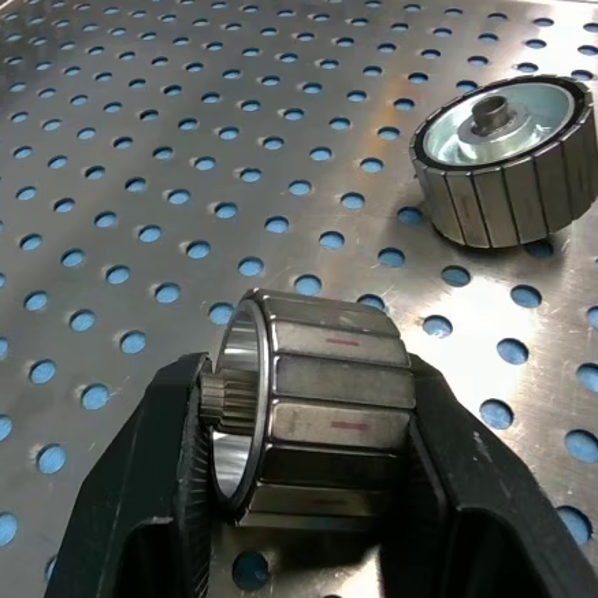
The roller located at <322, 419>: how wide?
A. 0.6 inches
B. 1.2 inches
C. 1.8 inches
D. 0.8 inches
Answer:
B
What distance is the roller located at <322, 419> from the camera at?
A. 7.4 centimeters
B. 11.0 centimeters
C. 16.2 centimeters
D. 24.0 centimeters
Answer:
A
